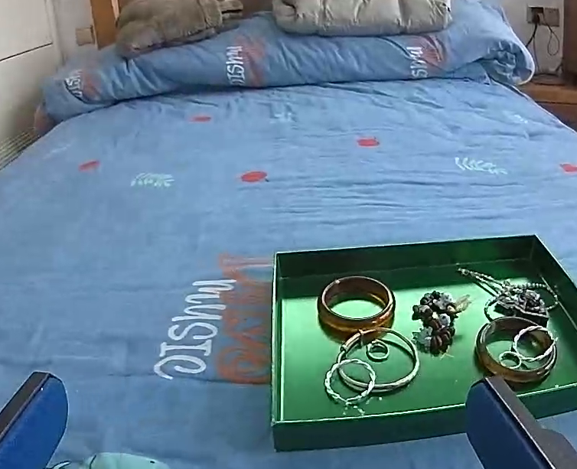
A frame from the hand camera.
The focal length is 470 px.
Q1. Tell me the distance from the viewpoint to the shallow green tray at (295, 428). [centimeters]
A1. 30.5

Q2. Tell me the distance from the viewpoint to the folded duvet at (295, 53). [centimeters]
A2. 131.4

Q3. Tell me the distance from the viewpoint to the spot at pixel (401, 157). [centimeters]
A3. 80.2

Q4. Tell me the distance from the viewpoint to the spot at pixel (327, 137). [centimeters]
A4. 93.1

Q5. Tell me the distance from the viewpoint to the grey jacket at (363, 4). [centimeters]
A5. 126.1

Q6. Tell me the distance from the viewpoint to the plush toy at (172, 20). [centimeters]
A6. 131.6

